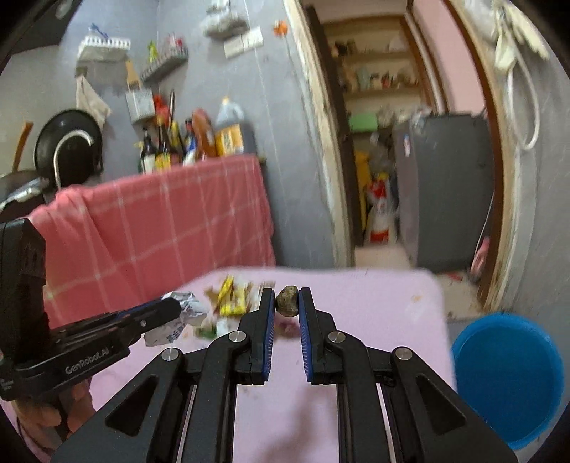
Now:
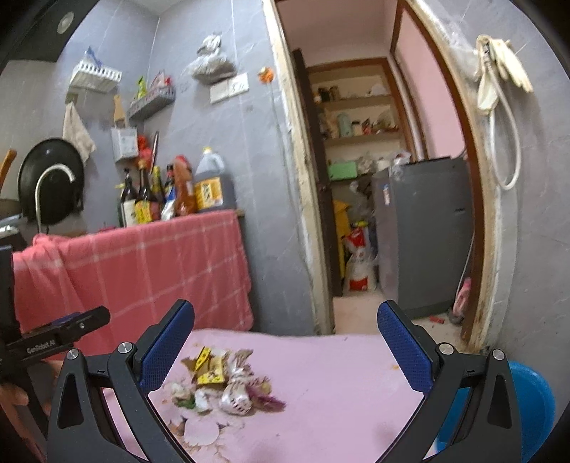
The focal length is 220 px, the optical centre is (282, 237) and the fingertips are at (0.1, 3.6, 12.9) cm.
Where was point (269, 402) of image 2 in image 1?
[290, 328]
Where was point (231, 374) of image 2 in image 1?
[253, 304]
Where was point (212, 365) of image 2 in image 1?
[235, 296]
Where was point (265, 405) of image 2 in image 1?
[286, 331]
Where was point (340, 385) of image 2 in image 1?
[361, 314]
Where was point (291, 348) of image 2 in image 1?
[313, 280]
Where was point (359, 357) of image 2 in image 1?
[380, 289]
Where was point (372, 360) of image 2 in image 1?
[392, 291]
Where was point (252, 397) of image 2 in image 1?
[274, 325]
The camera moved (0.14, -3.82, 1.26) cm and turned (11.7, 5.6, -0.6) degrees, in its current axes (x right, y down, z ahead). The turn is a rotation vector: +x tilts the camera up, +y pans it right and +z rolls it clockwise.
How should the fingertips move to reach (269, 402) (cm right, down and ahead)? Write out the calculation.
In image 1: (290, 328)
Lens distortion: too large to triangulate
Depth ≈ 19.5 cm
Right of the camera ≈ -1.5 cm
Down from the camera ≈ 18.5 cm
Offset = (right, down, depth) − fingertips = (-1.5, 18.5, 19.5) − (0.1, 3.6, 12.9) = (-1.6, 14.9, 6.6) cm
If I closed now, would that point be between the fingertips? no
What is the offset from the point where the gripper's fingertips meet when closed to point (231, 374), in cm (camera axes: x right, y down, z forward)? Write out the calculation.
In image 1: (253, 304)
Lens distortion: too large to triangulate
Depth ≈ 24.5 cm
Right of the camera ≈ -6.8 cm
Down from the camera ≈ 18.2 cm
Offset = (right, down, depth) − fingertips = (-6.8, 18.2, 24.5) − (0.1, 3.6, 12.9) = (-6.9, 14.6, 11.6) cm
If I closed now, would that point be between the fingertips? no
